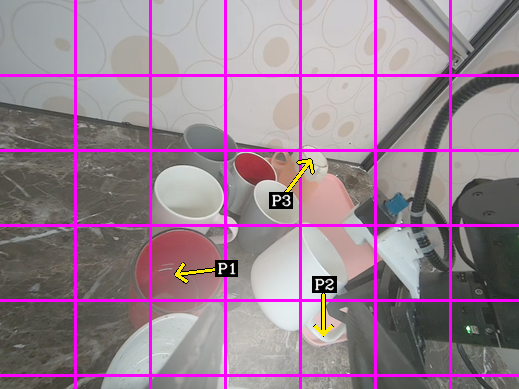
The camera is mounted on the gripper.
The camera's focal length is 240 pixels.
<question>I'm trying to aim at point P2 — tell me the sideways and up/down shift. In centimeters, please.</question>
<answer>About 5.2 cm right and 21.6 cm down.</answer>
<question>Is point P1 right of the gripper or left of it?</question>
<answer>From what I can see, left.</answer>
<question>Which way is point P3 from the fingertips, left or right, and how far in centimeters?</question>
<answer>Maybe 6.0 cm right.</answer>
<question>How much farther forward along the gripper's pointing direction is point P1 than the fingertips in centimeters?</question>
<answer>16.7 cm in the pointing direction.</answer>
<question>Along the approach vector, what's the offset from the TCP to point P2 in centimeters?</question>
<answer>About 13.0 cm.</answer>
